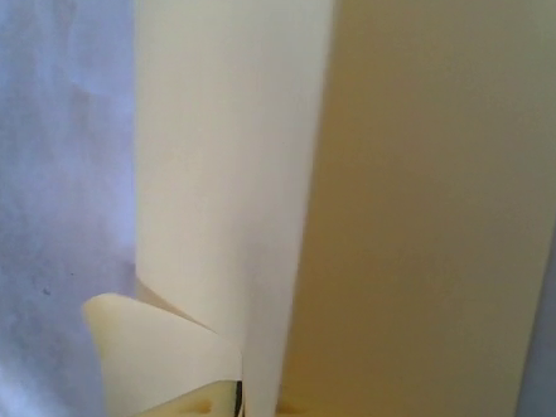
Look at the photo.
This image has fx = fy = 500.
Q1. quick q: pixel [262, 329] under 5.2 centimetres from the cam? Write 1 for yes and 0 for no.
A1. 0

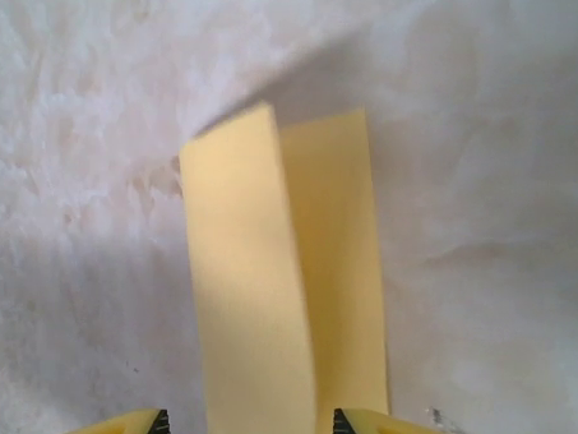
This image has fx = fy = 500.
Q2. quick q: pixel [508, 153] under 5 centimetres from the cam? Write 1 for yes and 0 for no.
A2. 0

